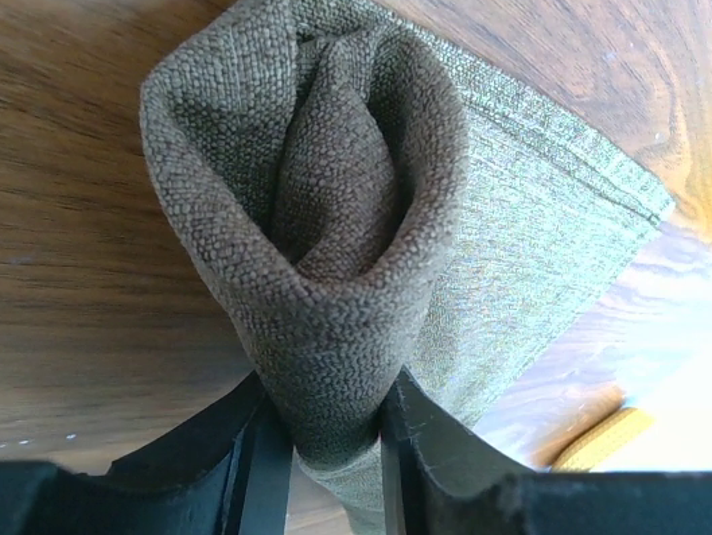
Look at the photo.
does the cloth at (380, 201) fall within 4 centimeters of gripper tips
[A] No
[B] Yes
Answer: [A] No
